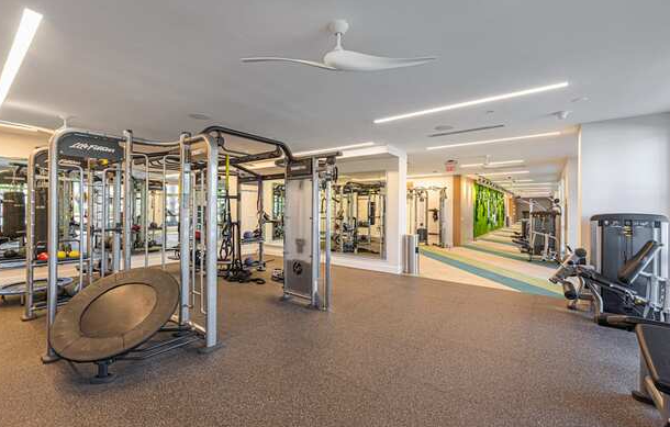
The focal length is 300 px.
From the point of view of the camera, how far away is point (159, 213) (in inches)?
365

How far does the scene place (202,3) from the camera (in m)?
1.94

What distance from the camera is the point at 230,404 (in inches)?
83.3

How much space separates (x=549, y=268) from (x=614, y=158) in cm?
373

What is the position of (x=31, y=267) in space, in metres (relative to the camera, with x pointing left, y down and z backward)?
(3.32, 0.59, -3.36)

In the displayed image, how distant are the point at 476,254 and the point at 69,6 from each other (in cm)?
977

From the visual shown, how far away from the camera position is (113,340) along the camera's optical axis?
2.38 meters

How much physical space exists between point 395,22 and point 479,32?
2.16 ft

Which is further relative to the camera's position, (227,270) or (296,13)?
(227,270)

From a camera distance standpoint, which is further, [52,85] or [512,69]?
[52,85]

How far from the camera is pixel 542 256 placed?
26.8ft

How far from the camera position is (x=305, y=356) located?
2787 mm

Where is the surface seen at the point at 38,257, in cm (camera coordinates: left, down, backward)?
(418, 62, -434)

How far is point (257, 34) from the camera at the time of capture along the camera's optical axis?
2282 millimetres

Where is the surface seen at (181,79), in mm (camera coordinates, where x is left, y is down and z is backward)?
(1586, -1396, -3107)

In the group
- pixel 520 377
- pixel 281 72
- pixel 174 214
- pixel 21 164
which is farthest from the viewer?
pixel 174 214

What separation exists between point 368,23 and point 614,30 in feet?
5.95

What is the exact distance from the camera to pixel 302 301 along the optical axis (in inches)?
176

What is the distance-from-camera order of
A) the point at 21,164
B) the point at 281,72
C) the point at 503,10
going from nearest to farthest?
the point at 503,10
the point at 281,72
the point at 21,164

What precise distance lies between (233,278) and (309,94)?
12.1 feet

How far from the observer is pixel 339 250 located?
794 centimetres

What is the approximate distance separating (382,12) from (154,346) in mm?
3433

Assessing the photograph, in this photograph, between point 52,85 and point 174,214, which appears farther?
point 174,214
